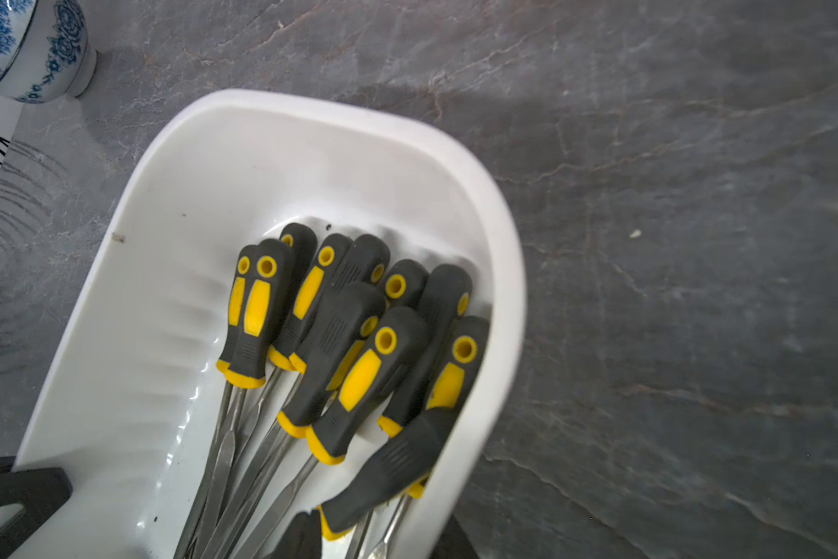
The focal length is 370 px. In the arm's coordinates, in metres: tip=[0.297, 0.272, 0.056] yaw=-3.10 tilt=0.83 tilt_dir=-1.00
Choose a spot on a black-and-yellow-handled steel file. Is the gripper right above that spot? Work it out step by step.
Black-and-yellow-handled steel file: pixel (398, 464)
Where the gripper would land: (412, 508)
Gap right in the picture: about 0.000 m
Gap up in the picture: about 0.013 m
Picture right, in the arm's axes = (cos(yaw), sin(yaw)) = (cos(-3.10), sin(-3.10)) = (-0.999, -0.042)
Picture up, in the arm's axes = (-sin(yaw), cos(yaw)) = (0.042, -0.999)
Move = gap right * picture right + gap up * picture up = 0.000 * (-0.999, -0.042) + 0.013 * (0.042, -0.999) = (0.001, -0.013) m
Goal = tip + move = (0.297, 0.272) + (0.001, -0.013) = (0.298, 0.259) m
Distance to move = sqrt(0.001^2 + (-0.013)^2) = 0.013 m
Lined up (within 0.02 m)? 0.013 < 0.02, so yes
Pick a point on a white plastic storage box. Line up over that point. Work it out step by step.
White plastic storage box: pixel (256, 104)
Where the gripper would land: (412, 508)
Gap right in the picture: about -0.032 m
Gap up in the picture: about 0.116 m
Picture right, in the arm's axes = (cos(yaw), sin(yaw)) = (cos(-3.10), sin(-3.10)) = (-0.999, -0.042)
Picture up, in the arm's axes = (-sin(yaw), cos(yaw)) = (0.042, -0.999)
Move = gap right * picture right + gap up * picture up = -0.032 * (-0.999, -0.042) + 0.116 * (0.042, -0.999) = (0.037, -0.115) m
Goal = tip + move = (0.297, 0.272) + (0.037, -0.115) = (0.334, 0.157) m
Distance to move = sqrt(0.037^2 + (-0.115)^2) = 0.121 m
Lined up before moving (within 0.02 m)? 0.121 >= 0.02, so no
